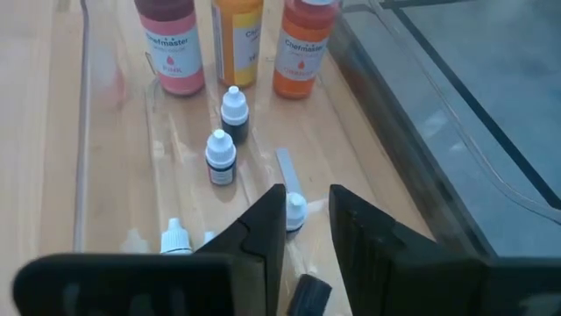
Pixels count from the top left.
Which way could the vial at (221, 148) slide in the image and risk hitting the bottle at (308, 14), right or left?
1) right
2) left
1)
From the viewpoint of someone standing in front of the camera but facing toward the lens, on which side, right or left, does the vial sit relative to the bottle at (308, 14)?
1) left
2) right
2)
